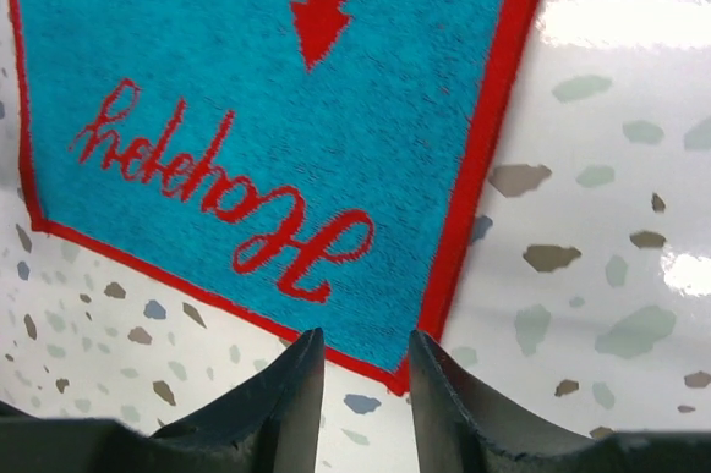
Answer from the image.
How far the fingers are from the towel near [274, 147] in cm? Leave out the unit.
9.9
